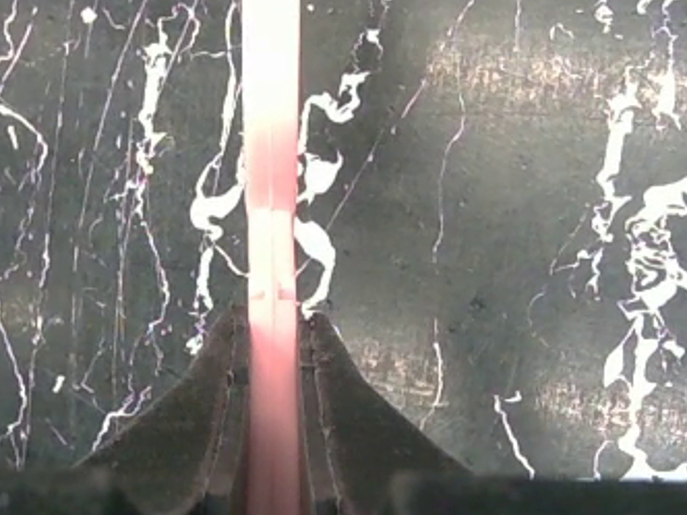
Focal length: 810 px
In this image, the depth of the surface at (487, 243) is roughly 327 millimetres.
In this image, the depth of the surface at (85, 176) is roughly 352 millimetres.
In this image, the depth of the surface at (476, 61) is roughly 320 millimetres.
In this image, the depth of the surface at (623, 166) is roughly 316 millimetres.
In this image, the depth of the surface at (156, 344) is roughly 355 millimetres.
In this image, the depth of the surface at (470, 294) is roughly 330 millimetres.
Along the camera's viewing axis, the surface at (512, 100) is 319 millimetres out.
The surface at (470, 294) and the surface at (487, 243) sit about 22 millimetres from each other.
